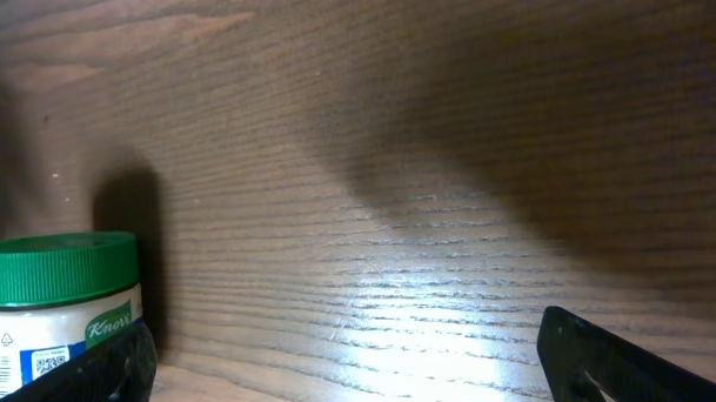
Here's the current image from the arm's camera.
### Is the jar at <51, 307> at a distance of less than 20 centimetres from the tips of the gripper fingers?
yep

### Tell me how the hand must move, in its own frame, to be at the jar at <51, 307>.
left 12.1 centimetres / down 3.3 centimetres / forward 5.6 centimetres

